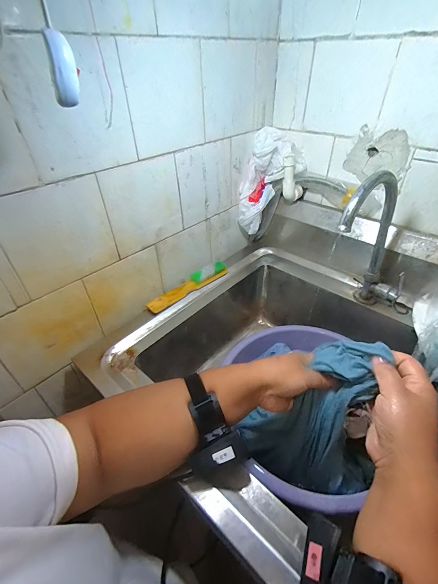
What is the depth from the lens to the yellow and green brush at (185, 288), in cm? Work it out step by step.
Edges: (147, 309), (225, 264)
Physical span across the view ≈ 19.6 cm
Apparent span = √((225 − 147)² + (309 − 264)²) = 90 px
Focal length ≈ 280 px
Distance = focal length × physical span / apparent span = 280 × 19.6 / 90 = 61.0 cm
